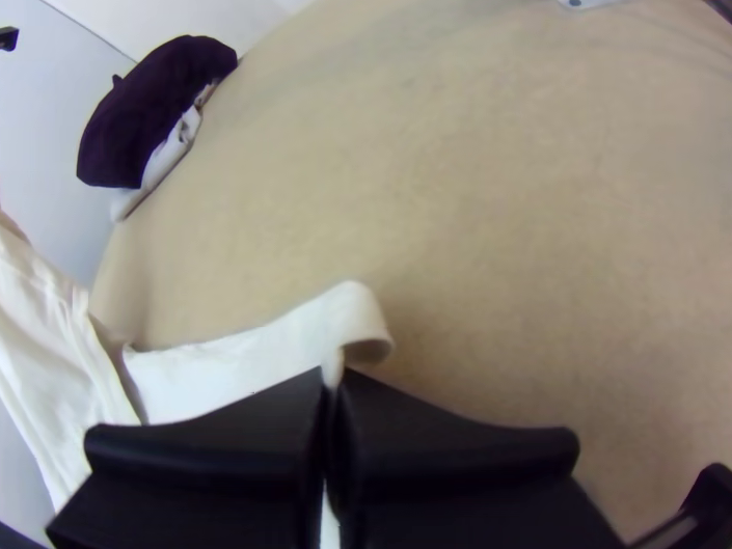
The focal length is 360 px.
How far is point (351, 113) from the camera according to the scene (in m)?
0.209

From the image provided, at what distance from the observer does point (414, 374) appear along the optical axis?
0.122 m

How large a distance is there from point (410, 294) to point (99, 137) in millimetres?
467

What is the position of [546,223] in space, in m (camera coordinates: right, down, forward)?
(0.065, -0.018, 0.116)

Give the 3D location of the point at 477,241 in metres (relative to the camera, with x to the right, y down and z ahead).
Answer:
(0.042, -0.012, 0.129)

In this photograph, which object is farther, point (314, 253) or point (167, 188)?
point (167, 188)

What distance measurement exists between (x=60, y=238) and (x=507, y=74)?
2.418 ft

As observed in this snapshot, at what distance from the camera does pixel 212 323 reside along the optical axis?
0.202 meters

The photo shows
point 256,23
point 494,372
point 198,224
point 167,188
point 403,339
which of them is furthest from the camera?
point 256,23

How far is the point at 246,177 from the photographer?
0.830 ft

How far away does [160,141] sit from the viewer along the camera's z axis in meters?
0.404

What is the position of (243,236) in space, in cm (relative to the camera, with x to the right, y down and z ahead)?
(-7.9, -2.5, 22.1)

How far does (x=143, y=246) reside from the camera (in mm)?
342

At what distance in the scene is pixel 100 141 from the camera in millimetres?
354

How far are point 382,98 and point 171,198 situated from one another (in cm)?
26.6

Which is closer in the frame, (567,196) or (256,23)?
(567,196)

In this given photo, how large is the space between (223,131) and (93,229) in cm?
46.4

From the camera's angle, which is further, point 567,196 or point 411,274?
point 411,274

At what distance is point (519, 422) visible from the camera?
0.096 m

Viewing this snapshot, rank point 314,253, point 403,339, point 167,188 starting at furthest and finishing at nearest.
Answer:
point 167,188 → point 314,253 → point 403,339

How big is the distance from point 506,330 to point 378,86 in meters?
0.172

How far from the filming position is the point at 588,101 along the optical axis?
121mm

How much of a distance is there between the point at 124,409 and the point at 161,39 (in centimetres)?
108.7
